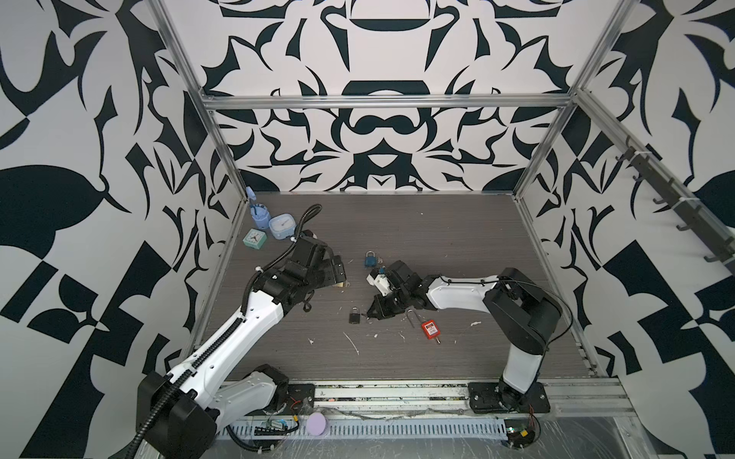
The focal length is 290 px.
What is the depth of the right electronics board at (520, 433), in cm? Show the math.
Physical size: about 6.8 cm
Opposite edges: (505, 433), (534, 433)
Size in the image = 534 - 505 = 29 px
Distance = focal length * physical size / size in the image = 290 * 6.8 / 29 = 68.0 cm
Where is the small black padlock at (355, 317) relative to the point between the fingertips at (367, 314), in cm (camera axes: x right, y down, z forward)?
-3.9, 0.8, 0.1
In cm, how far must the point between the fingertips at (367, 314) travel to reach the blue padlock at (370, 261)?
19.4
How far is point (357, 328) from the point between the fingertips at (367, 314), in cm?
5.2
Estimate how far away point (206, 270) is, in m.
1.012
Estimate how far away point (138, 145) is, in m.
0.708
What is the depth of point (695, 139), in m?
0.609
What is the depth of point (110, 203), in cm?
63.4
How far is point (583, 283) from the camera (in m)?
0.918
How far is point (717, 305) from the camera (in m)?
0.571
